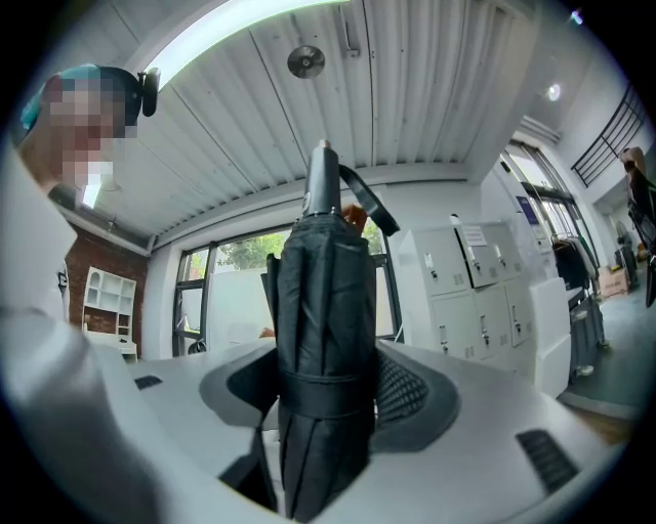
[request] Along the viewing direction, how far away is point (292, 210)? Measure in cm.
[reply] 177.3 centimeters
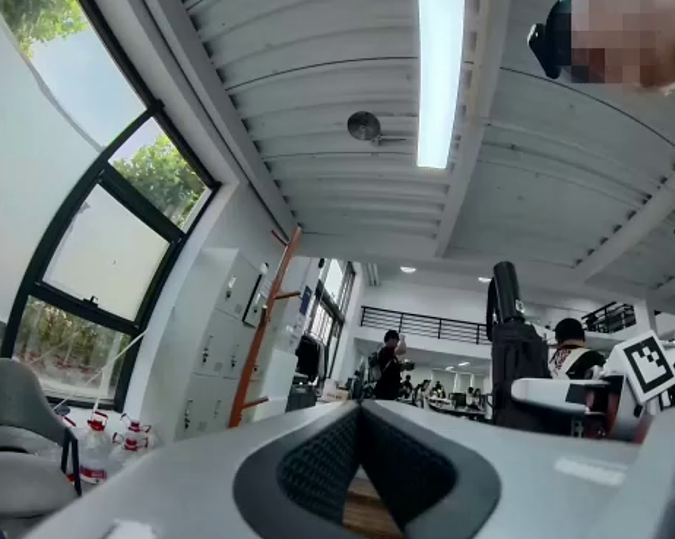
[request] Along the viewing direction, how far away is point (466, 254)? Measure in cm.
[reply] 241.5 centimeters
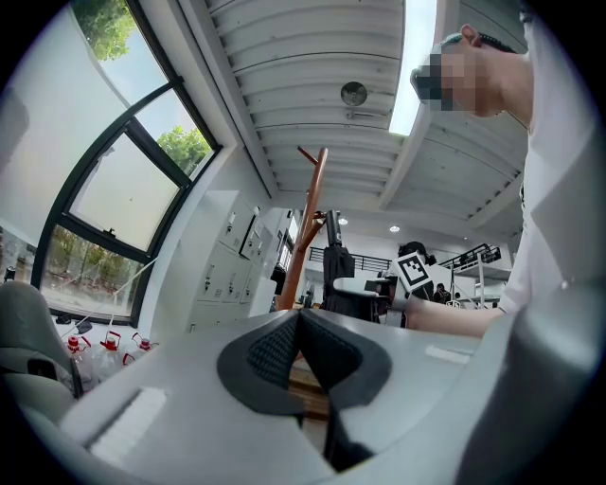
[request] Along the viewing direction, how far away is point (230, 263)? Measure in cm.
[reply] 115.4 centimeters
